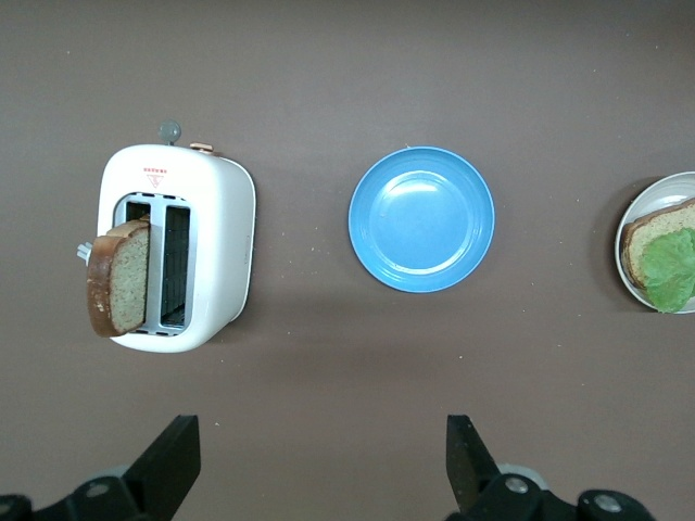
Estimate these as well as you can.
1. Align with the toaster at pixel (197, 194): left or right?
Left, judging by the image.
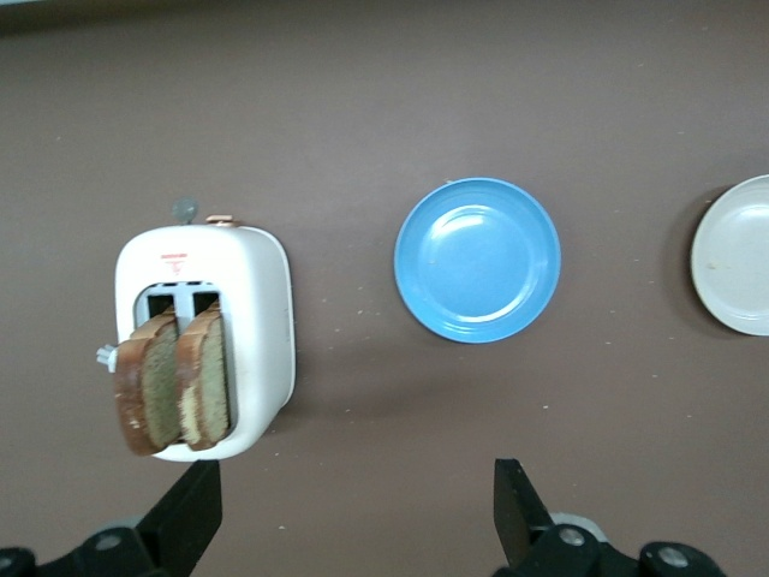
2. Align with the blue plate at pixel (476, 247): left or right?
Right, judging by the image.
